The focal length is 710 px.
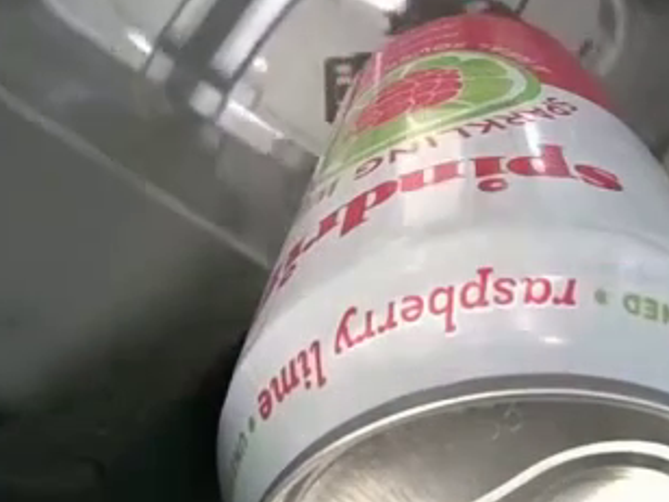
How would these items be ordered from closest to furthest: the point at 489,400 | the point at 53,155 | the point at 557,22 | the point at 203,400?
the point at 489,400 → the point at 203,400 → the point at 557,22 → the point at 53,155

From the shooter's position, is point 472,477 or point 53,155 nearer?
point 472,477

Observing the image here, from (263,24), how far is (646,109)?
170 millimetres

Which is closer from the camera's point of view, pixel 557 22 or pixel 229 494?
pixel 229 494

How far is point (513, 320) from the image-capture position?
65mm

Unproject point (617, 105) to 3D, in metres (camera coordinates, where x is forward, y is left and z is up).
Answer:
(0.291, -0.124, 0.064)

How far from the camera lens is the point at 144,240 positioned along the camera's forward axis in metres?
0.341

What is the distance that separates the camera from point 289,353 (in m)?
0.075

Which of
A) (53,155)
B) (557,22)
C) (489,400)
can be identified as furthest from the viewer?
(53,155)

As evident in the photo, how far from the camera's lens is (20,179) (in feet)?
1.118

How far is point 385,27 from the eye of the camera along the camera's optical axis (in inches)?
11.63

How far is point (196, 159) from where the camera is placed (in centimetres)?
32.6

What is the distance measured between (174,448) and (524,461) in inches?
1.39

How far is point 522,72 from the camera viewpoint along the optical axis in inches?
4.27

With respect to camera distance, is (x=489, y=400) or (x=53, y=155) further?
(x=53, y=155)

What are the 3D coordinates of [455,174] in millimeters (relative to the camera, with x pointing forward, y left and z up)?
(82, -14, 9)

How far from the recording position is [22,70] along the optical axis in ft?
1.065

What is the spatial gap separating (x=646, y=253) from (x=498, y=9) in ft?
0.796

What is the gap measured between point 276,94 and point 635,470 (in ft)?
0.876

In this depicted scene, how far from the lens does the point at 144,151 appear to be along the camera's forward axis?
328 mm

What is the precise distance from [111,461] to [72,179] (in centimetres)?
29.4

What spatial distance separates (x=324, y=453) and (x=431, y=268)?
0.067ft

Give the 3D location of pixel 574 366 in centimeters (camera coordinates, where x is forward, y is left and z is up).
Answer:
(6.2, -2.2, -1.0)
